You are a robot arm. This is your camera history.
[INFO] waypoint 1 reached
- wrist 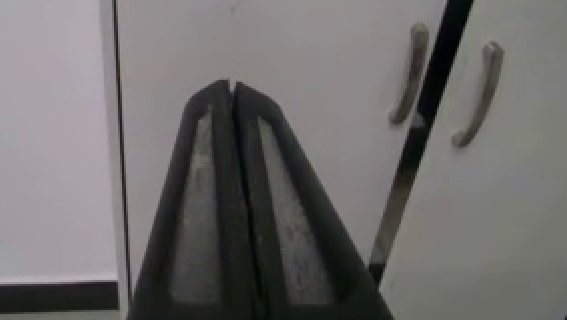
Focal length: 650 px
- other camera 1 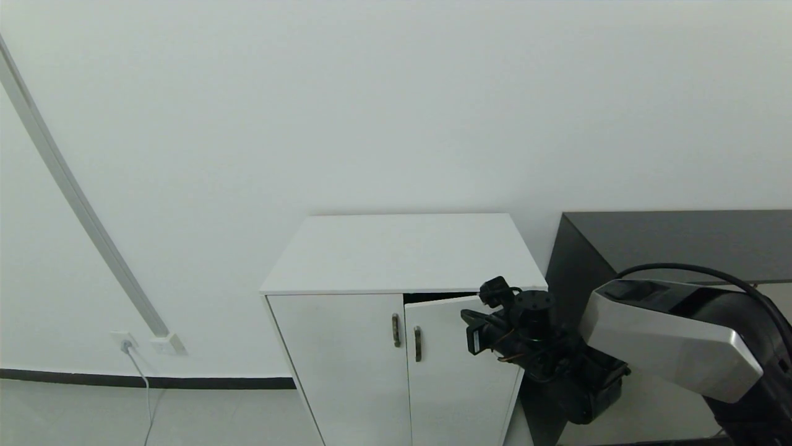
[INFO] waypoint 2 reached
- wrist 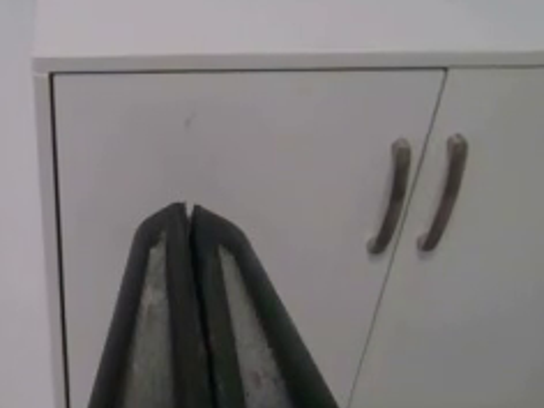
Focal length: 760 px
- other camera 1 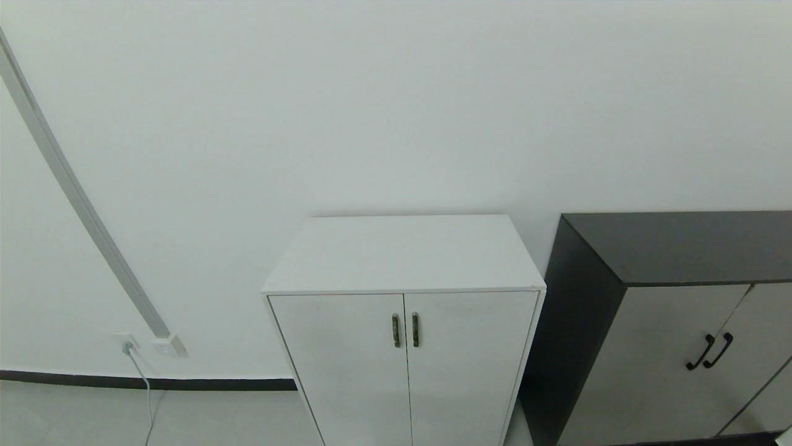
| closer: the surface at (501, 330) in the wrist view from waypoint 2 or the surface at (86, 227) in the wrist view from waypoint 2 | the surface at (86, 227) in the wrist view from waypoint 2 |
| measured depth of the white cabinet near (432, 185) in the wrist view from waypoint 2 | 556 mm |
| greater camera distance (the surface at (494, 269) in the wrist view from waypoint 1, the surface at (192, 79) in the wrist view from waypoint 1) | the surface at (494, 269) in the wrist view from waypoint 1 |
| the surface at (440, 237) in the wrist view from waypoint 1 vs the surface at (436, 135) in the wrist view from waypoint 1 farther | the surface at (440, 237) in the wrist view from waypoint 1 |
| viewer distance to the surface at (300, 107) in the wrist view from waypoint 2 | 491 mm |
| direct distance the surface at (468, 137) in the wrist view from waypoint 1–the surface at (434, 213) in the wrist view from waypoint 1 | 100 mm |
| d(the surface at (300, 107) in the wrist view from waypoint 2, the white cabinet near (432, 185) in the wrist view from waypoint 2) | 123 mm |
